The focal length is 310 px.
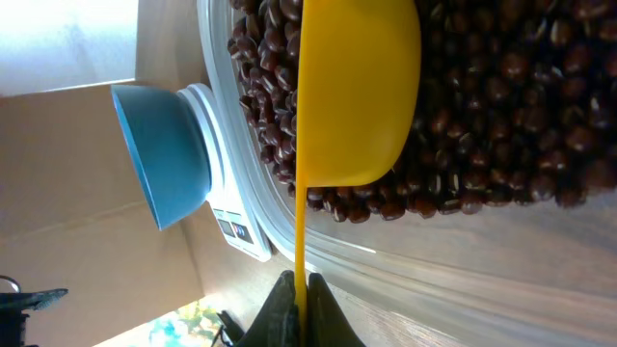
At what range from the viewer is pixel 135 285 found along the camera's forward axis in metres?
1.051

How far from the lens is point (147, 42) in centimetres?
69.4

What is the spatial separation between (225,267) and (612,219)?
643 millimetres

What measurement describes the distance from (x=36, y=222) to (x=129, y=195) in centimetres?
25.7

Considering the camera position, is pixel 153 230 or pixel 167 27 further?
pixel 153 230

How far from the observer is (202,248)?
0.855 m

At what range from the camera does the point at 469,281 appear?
14.2 centimetres

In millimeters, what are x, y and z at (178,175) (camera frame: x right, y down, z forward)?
(-126, 3, 311)

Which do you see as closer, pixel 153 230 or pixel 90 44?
pixel 90 44

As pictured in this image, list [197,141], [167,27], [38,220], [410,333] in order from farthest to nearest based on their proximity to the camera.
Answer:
[38,220], [167,27], [197,141], [410,333]

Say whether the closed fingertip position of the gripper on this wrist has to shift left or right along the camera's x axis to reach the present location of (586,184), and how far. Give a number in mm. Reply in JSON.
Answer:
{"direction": "right", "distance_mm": 59}

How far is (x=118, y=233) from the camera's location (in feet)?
3.404

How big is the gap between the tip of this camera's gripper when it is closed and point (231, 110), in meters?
0.081

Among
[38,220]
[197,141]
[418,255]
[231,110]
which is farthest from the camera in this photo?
[38,220]

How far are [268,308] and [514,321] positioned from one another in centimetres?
11.6

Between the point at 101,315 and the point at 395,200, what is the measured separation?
1210 mm

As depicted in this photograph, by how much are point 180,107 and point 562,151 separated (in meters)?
0.329

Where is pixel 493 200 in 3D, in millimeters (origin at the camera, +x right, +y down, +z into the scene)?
(49, 7, 82)

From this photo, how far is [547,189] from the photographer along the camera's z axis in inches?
2.77

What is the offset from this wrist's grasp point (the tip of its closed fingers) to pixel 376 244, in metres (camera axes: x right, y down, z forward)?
(0.044, 0.009, 0.099)

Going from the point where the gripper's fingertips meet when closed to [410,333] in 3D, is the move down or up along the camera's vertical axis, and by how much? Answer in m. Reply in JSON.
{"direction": "down", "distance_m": 0.064}

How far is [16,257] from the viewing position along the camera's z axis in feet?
2.960

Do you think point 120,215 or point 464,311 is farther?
point 120,215

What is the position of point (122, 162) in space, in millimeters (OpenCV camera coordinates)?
(-623, -36, 1060)

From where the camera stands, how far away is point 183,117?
0.324m

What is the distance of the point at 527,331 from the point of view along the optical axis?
12.5 centimetres
